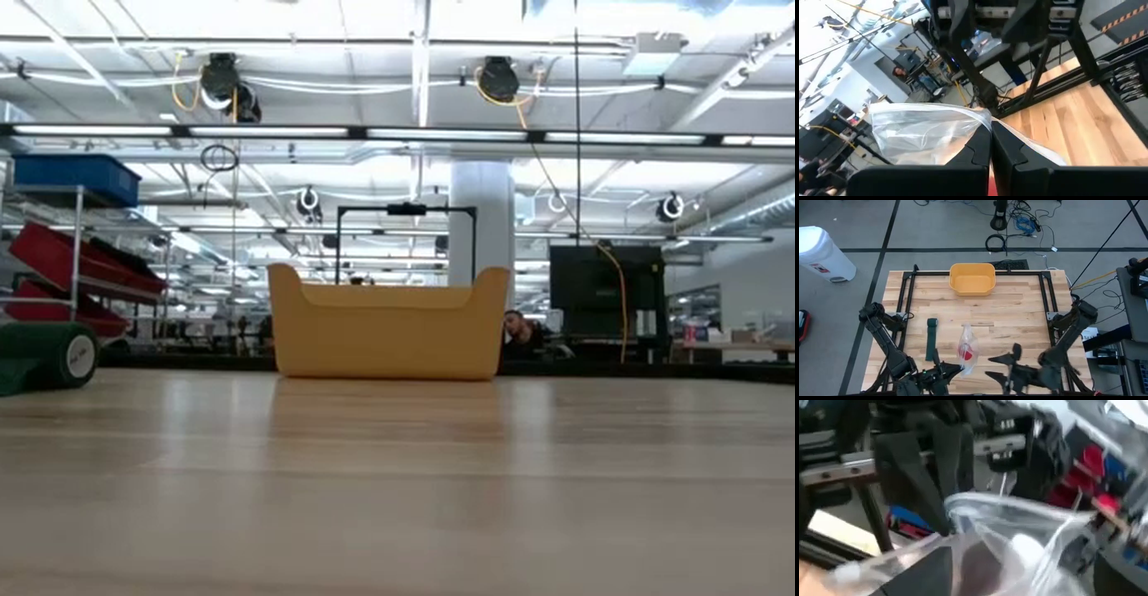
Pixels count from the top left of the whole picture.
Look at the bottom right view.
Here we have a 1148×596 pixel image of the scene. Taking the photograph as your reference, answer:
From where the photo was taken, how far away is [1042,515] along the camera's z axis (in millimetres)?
191

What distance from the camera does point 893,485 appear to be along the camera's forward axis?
0.23m

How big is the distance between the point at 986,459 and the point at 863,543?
1.696ft

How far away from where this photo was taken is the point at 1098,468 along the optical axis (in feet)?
14.53

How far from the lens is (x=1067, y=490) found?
441.0 centimetres

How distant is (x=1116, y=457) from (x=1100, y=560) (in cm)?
489.7

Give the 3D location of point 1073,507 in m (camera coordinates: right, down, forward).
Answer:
(1.192, 0.109, 3.821)

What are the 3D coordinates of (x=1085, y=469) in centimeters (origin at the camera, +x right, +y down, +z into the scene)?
(154.0, -38.9, 440.2)

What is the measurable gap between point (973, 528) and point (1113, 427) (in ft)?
16.11

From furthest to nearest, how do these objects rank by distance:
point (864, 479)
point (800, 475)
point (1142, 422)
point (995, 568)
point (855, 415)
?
1. point (1142, 422)
2. point (855, 415)
3. point (864, 479)
4. point (800, 475)
5. point (995, 568)

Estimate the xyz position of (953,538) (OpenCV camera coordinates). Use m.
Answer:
(-0.011, 0.024, 0.192)

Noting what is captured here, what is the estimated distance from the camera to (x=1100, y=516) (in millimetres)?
4004

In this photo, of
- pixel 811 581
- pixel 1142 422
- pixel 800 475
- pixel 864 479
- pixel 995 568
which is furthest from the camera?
pixel 1142 422

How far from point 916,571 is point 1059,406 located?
4.85 m

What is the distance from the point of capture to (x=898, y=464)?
0.719ft

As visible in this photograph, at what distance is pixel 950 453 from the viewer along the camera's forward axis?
227 mm

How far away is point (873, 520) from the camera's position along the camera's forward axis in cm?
58.4

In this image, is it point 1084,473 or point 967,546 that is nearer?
point 967,546

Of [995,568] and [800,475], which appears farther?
[800,475]

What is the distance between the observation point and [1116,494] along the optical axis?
4.40m

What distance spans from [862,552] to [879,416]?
19.12 inches

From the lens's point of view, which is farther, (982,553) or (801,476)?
(801,476)

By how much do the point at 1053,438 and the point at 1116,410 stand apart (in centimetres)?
453.6
